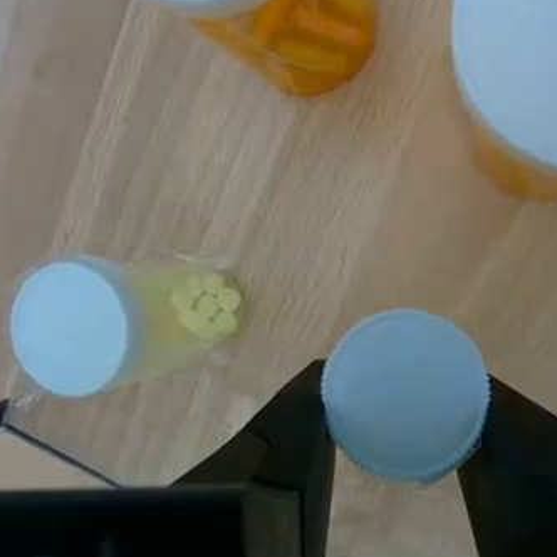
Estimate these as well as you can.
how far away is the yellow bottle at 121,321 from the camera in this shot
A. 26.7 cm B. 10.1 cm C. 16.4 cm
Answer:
B.
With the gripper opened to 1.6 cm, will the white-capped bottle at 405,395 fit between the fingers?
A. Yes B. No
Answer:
B.
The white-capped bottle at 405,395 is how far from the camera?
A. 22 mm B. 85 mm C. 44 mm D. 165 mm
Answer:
B.
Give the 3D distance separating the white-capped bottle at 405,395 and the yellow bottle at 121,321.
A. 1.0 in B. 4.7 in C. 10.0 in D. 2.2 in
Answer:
D.
